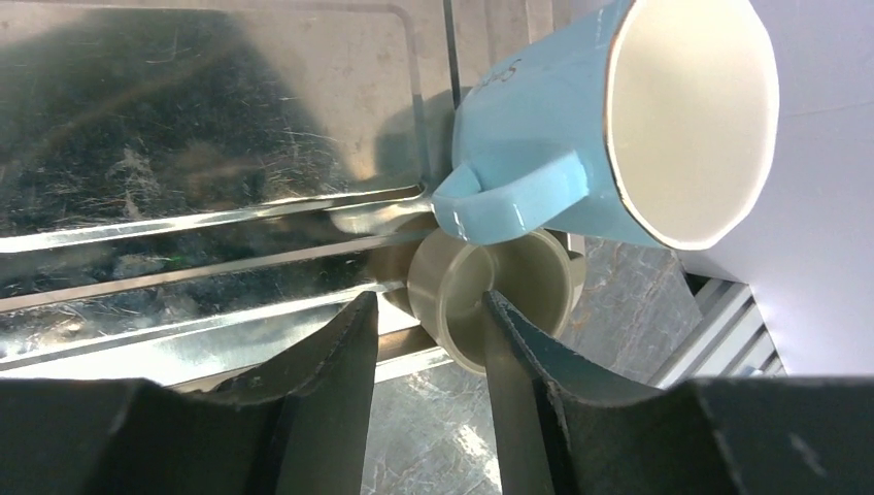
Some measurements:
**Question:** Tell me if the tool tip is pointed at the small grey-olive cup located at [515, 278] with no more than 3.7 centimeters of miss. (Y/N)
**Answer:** N

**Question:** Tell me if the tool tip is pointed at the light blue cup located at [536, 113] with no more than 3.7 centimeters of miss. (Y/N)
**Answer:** N

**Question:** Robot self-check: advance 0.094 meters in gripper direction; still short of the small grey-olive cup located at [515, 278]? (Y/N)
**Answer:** N

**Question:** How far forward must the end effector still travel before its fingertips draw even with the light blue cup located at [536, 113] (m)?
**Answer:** Around 0.044 meters to go.

